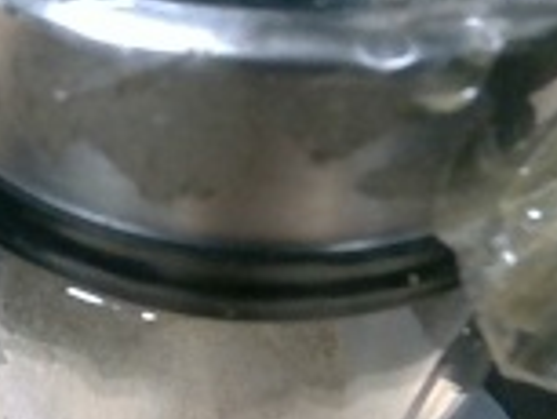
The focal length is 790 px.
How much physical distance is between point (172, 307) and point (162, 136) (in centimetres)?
1.4

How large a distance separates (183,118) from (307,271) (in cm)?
1.5

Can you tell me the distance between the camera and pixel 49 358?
0.203 feet

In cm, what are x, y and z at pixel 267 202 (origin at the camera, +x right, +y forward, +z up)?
(-0.1, 5.2, 0.1)

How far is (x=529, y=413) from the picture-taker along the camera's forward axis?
3.52 inches

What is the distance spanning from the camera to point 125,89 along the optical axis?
4.7 centimetres

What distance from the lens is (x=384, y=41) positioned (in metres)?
0.047

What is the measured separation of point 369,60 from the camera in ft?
0.154

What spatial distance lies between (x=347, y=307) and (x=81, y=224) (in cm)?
2.0

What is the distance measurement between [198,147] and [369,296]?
0.058ft

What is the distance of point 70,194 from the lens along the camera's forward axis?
0.171 feet

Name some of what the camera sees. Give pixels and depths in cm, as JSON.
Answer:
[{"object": "grey spice jar", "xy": [260, 136], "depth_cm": 4.9}]

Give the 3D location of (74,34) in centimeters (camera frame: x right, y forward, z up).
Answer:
(-1.2, 4.5, 1.0)

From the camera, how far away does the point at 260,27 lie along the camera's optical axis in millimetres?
46

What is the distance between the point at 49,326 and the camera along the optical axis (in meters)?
0.060
